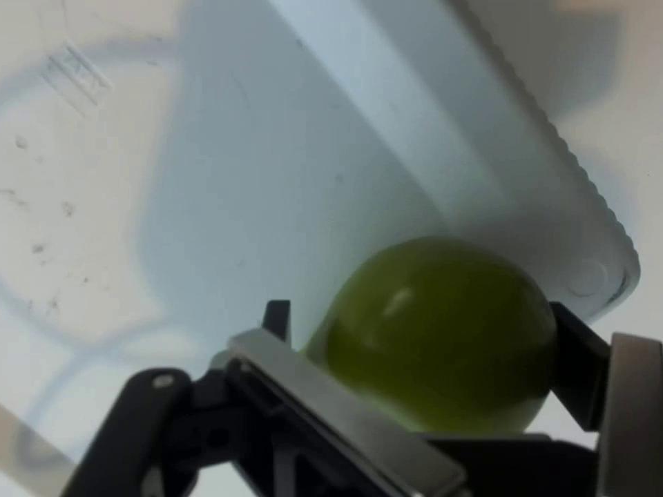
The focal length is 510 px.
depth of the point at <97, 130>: 0.167 metres.
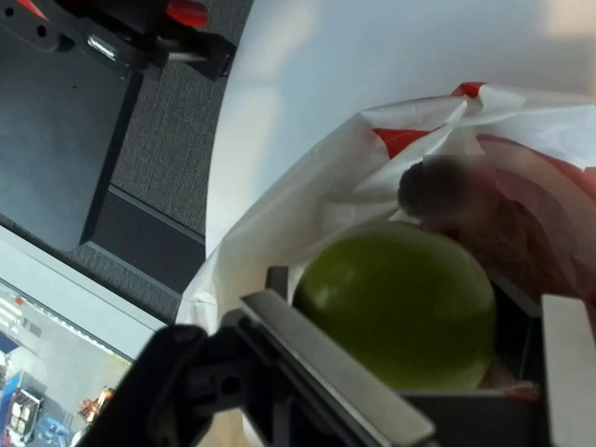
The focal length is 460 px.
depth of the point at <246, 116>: 0.331 metres.
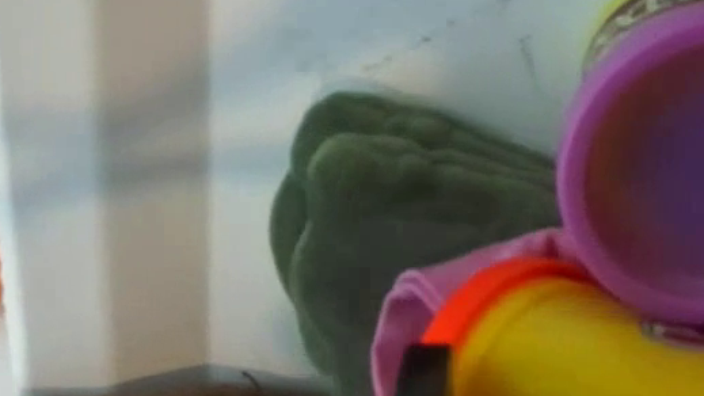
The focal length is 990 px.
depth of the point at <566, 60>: 0.192 metres.
